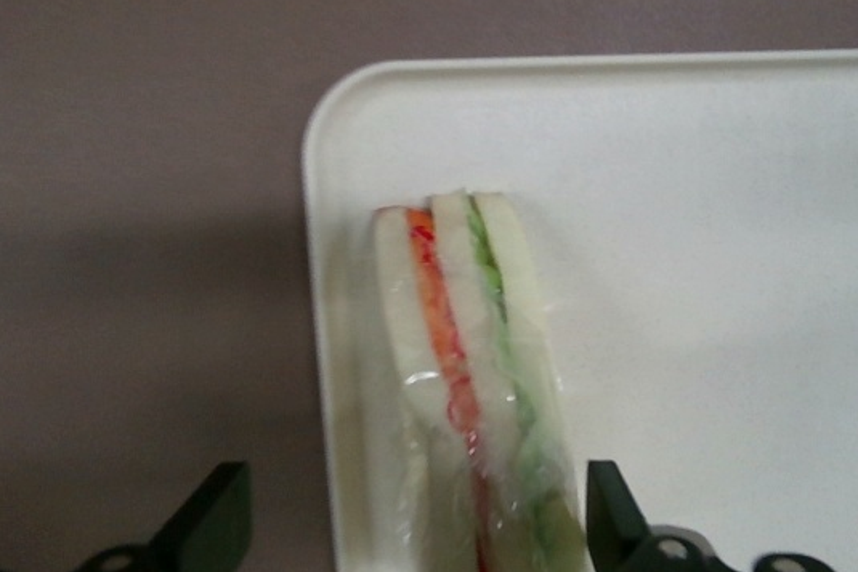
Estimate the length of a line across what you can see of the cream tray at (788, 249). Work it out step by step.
True size ≈ 18.5 cm
Opposite edges: (658, 56), (658, 521)
Apparent size = 521 − 56 = 465 px
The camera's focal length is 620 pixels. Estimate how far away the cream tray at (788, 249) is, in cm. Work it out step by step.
Distance from the camera = focal length × true size ÷ apparent size = 620 × 18.5 ÷ 465 = 24.7 cm
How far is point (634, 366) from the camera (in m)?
0.245
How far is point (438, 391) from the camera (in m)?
0.164
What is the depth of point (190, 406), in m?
0.229
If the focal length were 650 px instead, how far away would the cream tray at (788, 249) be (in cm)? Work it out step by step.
Distance from the camera = focal length × true size ÷ apparent size = 650 × 18.5 ÷ 465 = 25.9 cm
